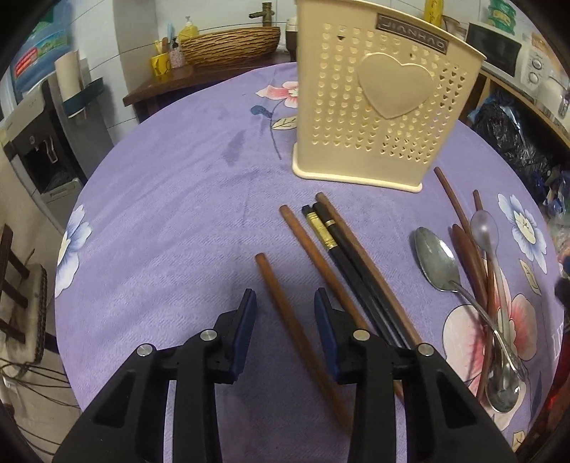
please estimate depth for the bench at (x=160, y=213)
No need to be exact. 16 cm
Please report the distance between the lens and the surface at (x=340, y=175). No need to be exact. 19 cm
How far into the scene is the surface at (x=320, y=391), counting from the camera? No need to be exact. 10 cm
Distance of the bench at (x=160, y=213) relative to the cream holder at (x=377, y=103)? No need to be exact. 19 cm
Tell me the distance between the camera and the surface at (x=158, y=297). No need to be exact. 12 cm
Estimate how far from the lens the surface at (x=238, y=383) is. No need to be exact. 10 cm
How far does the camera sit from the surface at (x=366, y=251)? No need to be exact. 15 cm
